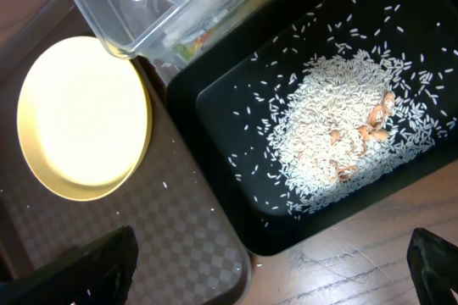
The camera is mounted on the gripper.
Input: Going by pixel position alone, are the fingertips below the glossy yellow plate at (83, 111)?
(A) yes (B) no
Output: A
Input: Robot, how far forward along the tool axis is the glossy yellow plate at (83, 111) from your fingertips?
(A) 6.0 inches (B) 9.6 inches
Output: B
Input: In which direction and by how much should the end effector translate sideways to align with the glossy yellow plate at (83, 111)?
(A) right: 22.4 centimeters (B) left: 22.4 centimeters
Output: B
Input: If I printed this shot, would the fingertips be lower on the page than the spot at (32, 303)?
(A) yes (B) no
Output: B
